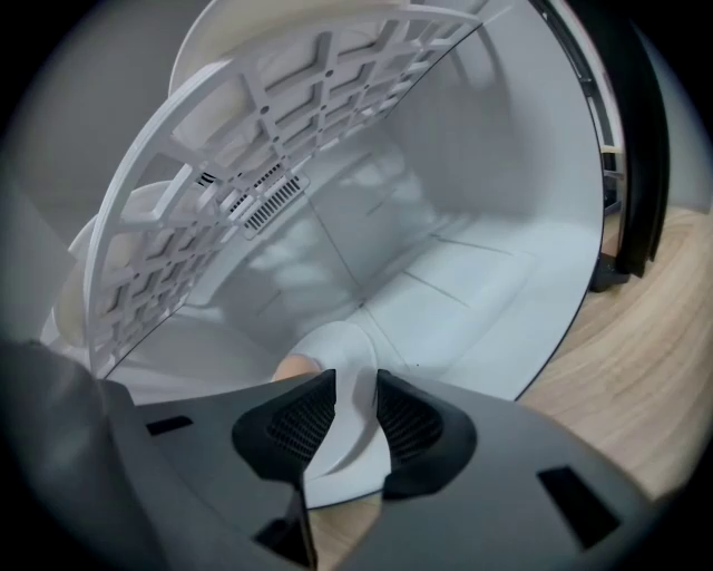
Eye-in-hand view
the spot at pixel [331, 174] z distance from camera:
18.3 centimetres
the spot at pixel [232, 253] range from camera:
18.4 centimetres
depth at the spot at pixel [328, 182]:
18.6 centimetres
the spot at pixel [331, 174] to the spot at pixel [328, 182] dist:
1.1 centimetres
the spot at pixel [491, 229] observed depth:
14.4 centimetres
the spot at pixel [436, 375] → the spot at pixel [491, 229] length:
15.7 centimetres
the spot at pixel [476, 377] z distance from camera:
7.8 centimetres
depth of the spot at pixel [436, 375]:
9.5 centimetres
